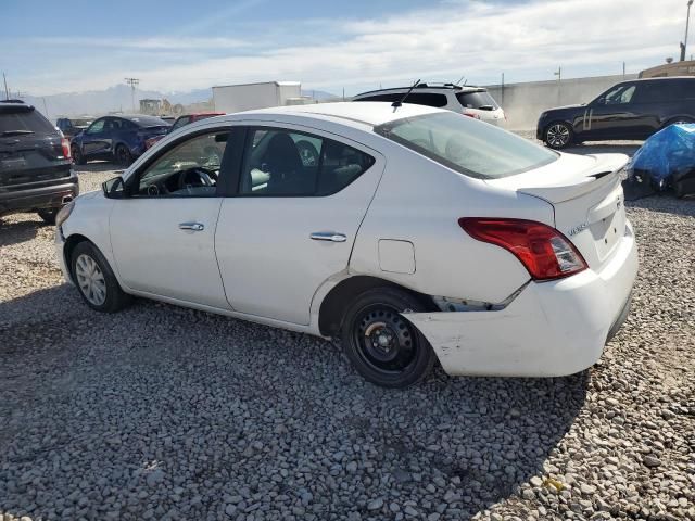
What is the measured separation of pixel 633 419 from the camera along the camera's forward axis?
9.62 ft

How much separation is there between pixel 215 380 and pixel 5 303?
9.65 ft

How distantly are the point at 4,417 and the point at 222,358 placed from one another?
1321 mm

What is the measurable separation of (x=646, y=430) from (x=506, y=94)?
115 ft

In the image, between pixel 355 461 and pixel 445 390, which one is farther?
pixel 445 390

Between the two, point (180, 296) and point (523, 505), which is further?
point (180, 296)

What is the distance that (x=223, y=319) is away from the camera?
4.58 meters

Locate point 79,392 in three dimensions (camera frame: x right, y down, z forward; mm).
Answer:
(-1702, 839, 3576)

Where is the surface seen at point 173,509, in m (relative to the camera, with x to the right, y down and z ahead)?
(-0.78, 1.11, 2.51)

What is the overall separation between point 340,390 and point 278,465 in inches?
29.7

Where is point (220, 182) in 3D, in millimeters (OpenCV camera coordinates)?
(-852, -523, 3789)

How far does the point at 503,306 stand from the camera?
277 cm

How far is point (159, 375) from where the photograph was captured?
3.75 m

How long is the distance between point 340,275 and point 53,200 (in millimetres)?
6358

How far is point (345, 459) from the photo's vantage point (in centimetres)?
279

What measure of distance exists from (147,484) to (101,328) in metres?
2.25

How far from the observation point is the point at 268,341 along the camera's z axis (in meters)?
4.12

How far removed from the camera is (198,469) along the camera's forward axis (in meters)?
2.76

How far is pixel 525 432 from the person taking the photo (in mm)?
2900

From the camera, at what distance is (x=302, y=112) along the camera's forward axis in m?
3.67

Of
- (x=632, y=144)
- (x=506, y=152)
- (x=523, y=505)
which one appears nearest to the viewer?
(x=523, y=505)

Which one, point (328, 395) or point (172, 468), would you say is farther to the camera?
point (328, 395)

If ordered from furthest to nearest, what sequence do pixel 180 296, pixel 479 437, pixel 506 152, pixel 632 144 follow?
pixel 632 144 → pixel 180 296 → pixel 506 152 → pixel 479 437
